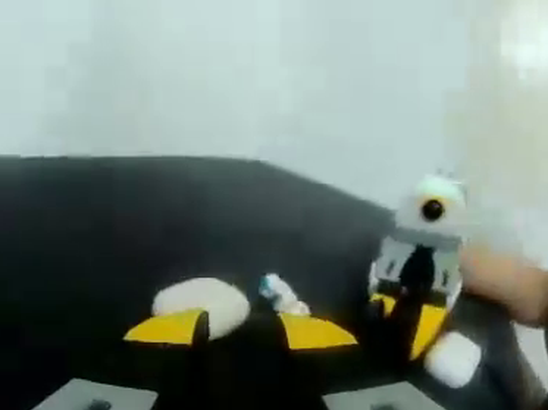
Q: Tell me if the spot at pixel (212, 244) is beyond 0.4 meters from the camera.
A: No
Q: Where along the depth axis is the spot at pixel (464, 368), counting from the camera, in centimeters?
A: That's 17.8 centimeters.
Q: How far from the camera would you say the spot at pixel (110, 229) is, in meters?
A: Maybe 0.278 meters.
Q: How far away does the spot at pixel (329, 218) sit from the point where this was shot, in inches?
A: It's 21.1 inches away.
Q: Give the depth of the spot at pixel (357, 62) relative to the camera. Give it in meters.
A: Estimated at 0.743 meters.
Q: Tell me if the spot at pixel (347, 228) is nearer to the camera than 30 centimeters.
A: No
